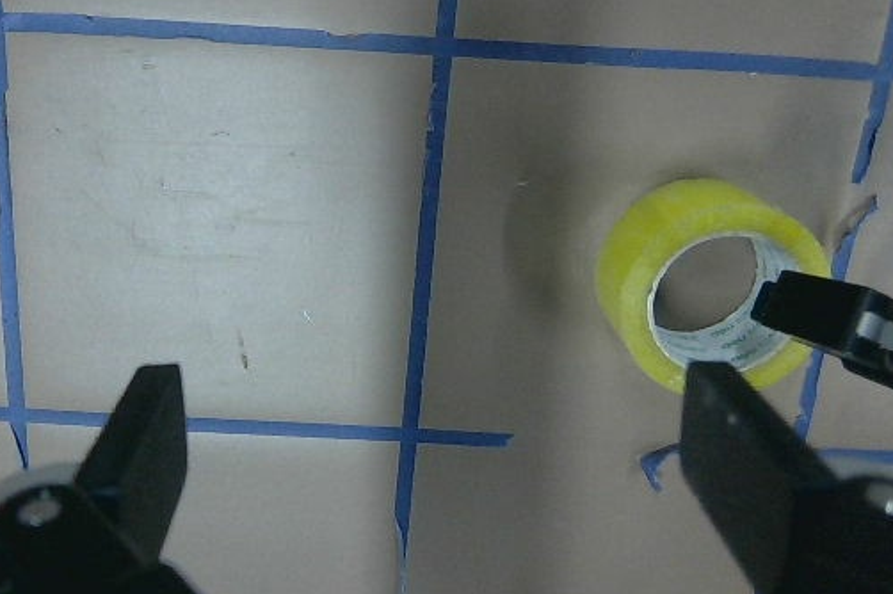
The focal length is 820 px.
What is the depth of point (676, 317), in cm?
47.8
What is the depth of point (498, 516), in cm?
50.3
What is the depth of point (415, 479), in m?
0.50
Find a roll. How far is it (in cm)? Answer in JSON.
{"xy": [683, 214], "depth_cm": 42.5}
